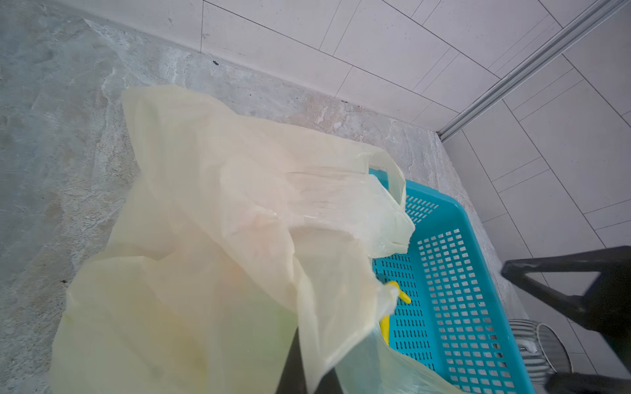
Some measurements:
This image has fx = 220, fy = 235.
### What's the camera's distance to the spot at pixel (84, 258) (m)? Roughly is fine.
0.22 metres

### What's the camera's distance to the spot at pixel (566, 92) (m)? Roughly is fine.
0.58 metres

### What's the camera's distance to the spot at pixel (446, 168) (m)? Roughly is fine.
0.66 metres

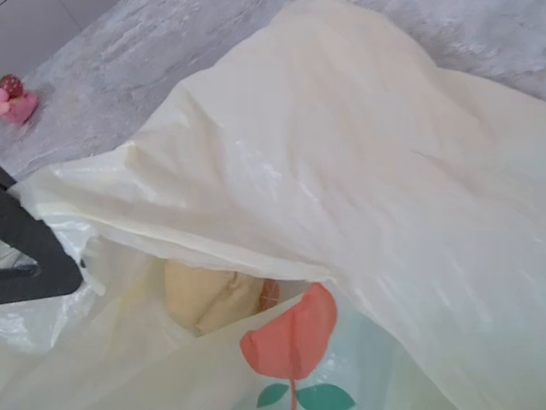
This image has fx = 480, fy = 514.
### What's the camera's distance to the spot at pixel (127, 90) (m)? Roughly is fine.
0.54 metres

### What's the camera's distance to the spot at pixel (71, 202) (m)? Roughly is fine.
0.17 metres

### What's the camera's distance to the spot at pixel (537, 77) (m)? Roughly is fine.
0.40 metres

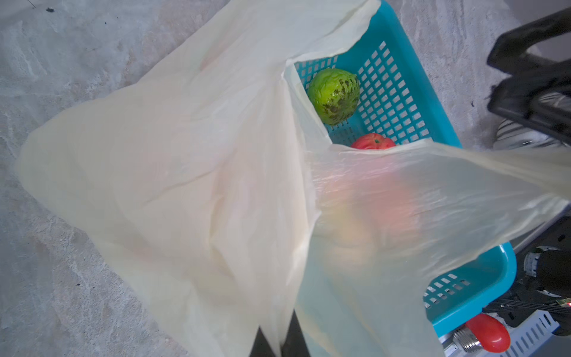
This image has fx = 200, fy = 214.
### What's the camera's distance to the spot at pixel (379, 22) (m)? Roughly is fine.
0.25 metres

### What's the camera's distance to the spot at pixel (124, 76) (m)? Roughly is fine.
0.30 metres

### What's the camera's distance to the spot at pixel (132, 16) (m)? Roughly is fine.
0.31 metres

